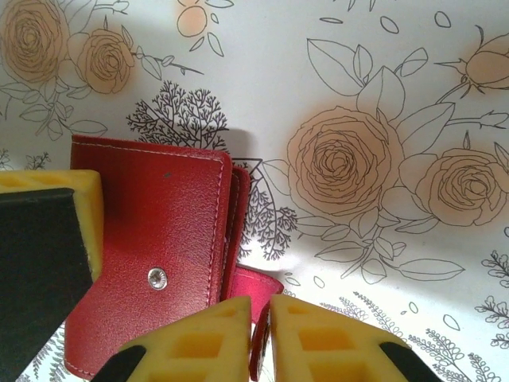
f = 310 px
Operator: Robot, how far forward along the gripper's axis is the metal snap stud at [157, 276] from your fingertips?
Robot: Something like 2.6 centimeters.
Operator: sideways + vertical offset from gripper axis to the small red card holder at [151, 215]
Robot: I'd say 4.1 centimeters left and 1.3 centimeters up.
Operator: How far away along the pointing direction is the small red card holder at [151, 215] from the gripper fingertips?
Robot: The small red card holder at [151, 215] is 3.4 centimeters ahead.
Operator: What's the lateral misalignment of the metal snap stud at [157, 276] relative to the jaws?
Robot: About 4.0 centimeters left, I think.
